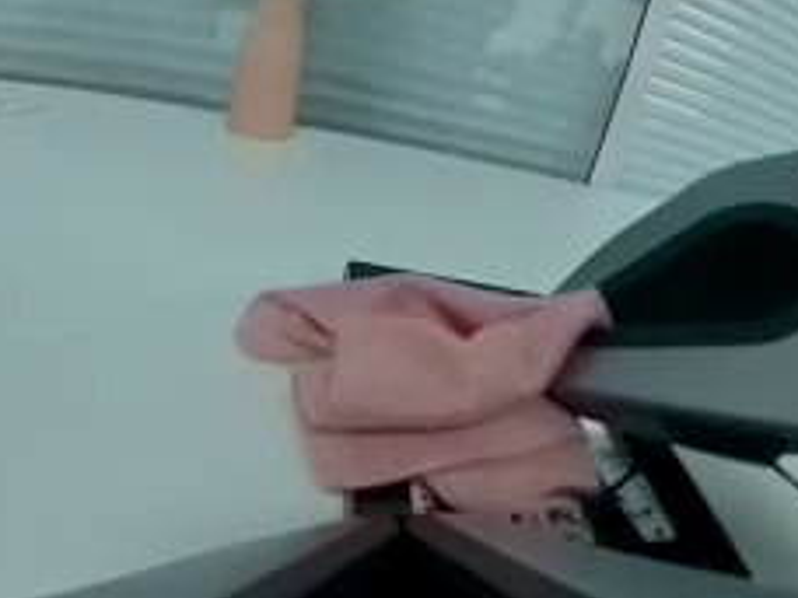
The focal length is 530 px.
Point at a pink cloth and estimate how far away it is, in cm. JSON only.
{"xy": [414, 375], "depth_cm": 14.4}
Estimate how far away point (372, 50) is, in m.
0.497
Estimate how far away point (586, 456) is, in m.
0.139
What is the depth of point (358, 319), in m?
0.158
